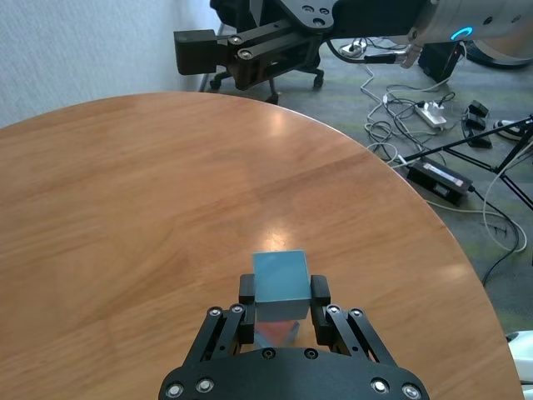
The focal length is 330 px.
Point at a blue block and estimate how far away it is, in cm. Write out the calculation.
Pixel: (281, 275)
Edges: (280, 252), (284, 320)
Span in pixels = √((284 − 280)² + (320 − 252)²) = 68 px
True span ≈ 3.8 cm
Distance from the camera = focal length × true span ÷ span in pixels = 330 × 3.8 ÷ 68 = 18.4 cm
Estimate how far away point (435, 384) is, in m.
0.226
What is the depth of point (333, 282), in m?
0.275
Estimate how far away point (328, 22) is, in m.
0.158
